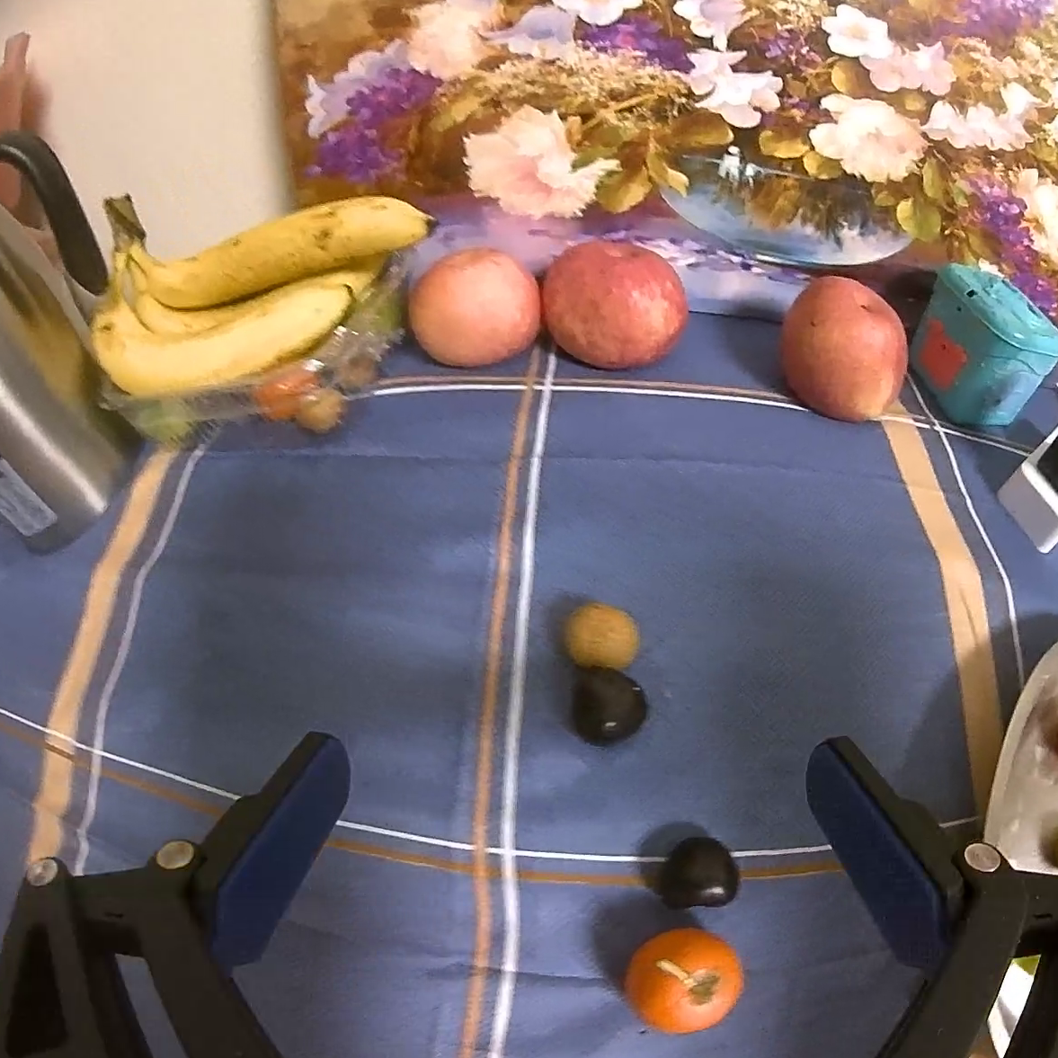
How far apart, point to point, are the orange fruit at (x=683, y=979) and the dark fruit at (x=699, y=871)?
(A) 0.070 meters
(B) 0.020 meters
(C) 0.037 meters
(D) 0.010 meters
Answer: (C)
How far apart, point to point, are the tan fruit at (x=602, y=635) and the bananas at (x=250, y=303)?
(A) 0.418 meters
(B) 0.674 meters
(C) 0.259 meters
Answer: (C)
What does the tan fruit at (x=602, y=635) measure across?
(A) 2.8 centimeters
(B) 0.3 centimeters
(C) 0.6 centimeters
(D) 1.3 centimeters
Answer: (A)
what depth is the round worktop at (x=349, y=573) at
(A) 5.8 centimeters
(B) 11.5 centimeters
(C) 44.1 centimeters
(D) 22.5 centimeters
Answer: (D)
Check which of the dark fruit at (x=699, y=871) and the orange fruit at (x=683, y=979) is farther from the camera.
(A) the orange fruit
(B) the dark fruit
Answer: (B)
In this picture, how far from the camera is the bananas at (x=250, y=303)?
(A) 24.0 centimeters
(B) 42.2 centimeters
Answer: (A)
